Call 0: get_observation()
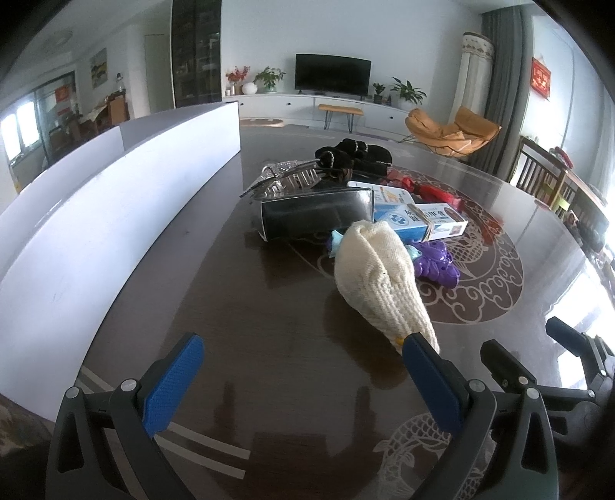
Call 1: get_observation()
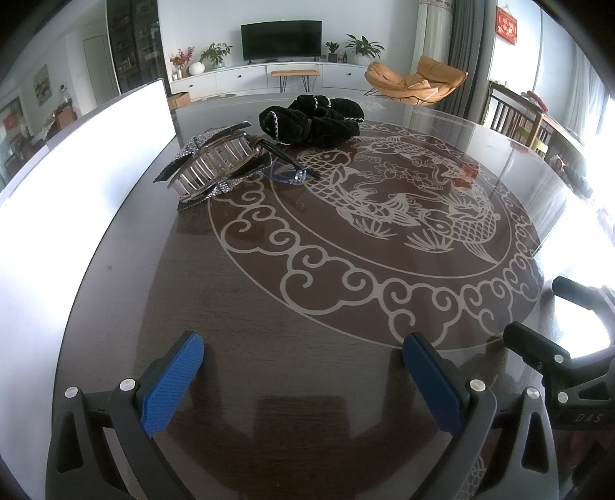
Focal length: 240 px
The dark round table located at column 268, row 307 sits 12.4 cm from the camera.
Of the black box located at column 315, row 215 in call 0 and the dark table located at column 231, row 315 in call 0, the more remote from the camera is the black box.
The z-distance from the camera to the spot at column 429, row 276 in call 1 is 13.5 cm.
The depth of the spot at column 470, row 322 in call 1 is 11.4 cm.
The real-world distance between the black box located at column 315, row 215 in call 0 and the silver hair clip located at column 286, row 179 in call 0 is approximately 7.2 cm.
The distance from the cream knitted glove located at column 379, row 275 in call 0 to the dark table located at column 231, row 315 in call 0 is 11.3 cm.
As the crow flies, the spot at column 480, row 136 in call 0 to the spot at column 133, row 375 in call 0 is 231.7 cm.
